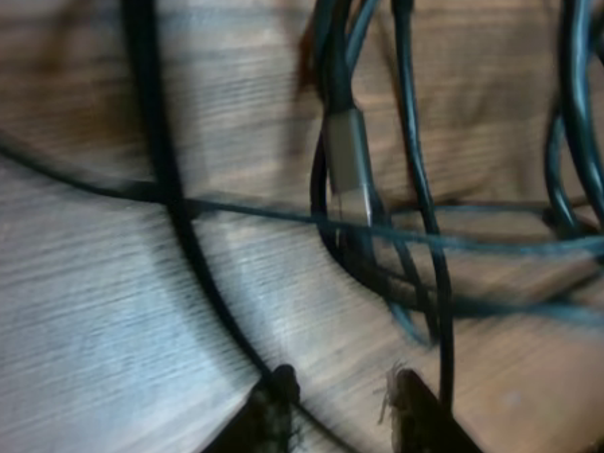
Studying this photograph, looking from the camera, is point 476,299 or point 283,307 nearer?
point 283,307

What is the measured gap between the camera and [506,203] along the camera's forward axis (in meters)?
0.188

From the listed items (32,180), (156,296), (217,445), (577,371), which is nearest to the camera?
(217,445)

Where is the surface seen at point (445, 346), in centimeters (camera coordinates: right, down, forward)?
(7.1, 5.9, 20.7)

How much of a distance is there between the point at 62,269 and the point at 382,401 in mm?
147

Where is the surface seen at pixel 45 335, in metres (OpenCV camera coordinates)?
(-0.075, 0.032, 0.137)

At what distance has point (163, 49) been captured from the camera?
121 mm

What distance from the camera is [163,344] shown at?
152 millimetres

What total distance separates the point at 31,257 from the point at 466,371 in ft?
0.646

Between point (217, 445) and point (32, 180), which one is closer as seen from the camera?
point (217, 445)

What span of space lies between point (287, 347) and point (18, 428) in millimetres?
88

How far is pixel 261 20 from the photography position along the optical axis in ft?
0.416

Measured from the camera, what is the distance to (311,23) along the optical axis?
0.132 metres

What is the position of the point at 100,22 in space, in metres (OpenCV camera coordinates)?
(-0.049, -0.051, 0.114)

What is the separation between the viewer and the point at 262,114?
0.136 meters

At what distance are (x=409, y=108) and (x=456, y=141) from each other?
29 mm

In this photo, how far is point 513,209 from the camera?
0.628ft

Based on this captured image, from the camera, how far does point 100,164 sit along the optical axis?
0.412 ft

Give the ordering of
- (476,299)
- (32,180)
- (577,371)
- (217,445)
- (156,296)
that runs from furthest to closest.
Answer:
(577,371)
(476,299)
(156,296)
(32,180)
(217,445)

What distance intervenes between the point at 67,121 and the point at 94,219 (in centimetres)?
2.7

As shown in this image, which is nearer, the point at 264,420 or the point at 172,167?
the point at 264,420

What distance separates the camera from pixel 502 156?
0.583ft

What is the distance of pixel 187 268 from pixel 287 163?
0.153 feet
